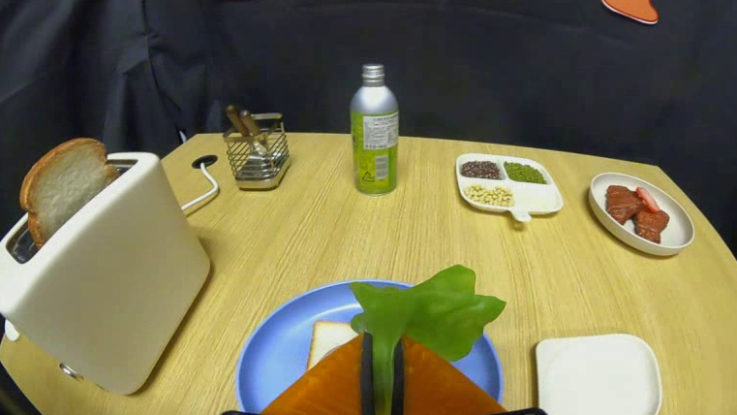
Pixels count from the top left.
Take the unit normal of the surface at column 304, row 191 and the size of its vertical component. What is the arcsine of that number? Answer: Approximately 90 deg
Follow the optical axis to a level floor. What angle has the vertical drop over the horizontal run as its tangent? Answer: Approximately 36 deg
